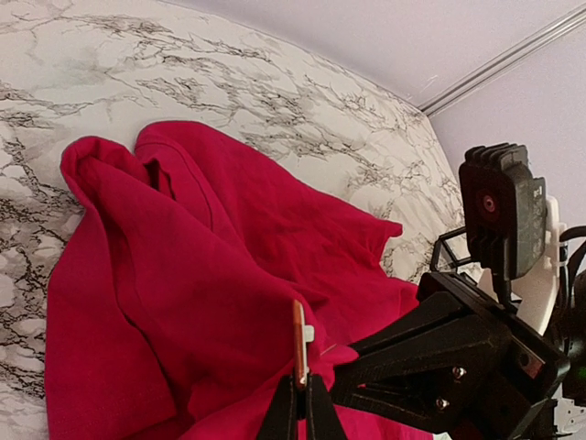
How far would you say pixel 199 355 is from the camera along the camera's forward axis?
5.92 inches

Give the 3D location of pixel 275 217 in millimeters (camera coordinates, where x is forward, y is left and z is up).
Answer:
(267, 20, 7)

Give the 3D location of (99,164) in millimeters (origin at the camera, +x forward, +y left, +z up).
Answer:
(158, 120, 37)

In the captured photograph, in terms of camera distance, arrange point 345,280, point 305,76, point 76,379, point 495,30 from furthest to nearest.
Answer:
point 495,30 > point 305,76 > point 345,280 > point 76,379

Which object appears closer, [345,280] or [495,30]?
[345,280]

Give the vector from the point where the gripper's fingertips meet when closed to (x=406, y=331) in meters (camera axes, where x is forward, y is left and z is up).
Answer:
(0.036, -0.048, 0.006)

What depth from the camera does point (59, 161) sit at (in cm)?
17.3

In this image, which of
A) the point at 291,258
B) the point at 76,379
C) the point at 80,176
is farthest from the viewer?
the point at 291,258

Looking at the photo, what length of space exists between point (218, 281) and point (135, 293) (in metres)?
0.057

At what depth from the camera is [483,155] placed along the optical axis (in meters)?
0.104

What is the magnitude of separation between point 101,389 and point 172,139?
6.78 inches

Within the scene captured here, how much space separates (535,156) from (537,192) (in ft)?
2.256

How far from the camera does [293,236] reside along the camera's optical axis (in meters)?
0.276

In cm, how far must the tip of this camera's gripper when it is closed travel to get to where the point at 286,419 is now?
2.7

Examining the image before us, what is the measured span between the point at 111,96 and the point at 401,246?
38.2cm

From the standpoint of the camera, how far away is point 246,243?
24.5 centimetres

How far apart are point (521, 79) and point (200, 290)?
33.18 inches

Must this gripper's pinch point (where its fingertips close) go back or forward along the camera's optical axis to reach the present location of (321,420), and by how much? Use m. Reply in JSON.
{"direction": "back", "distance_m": 0.028}

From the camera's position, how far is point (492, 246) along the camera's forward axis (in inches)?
4.49

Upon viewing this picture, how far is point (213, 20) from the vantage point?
337mm

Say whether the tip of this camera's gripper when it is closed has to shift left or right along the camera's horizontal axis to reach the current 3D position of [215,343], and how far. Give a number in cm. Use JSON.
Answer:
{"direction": "left", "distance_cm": 4.3}

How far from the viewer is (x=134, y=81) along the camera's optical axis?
234 mm

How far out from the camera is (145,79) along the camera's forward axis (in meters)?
0.242

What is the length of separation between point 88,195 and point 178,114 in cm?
12.6

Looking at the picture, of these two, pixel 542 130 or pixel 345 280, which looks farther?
pixel 542 130

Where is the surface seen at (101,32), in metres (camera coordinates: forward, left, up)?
(0.224, 0.198, 0.194)

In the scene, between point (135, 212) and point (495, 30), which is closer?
point (135, 212)
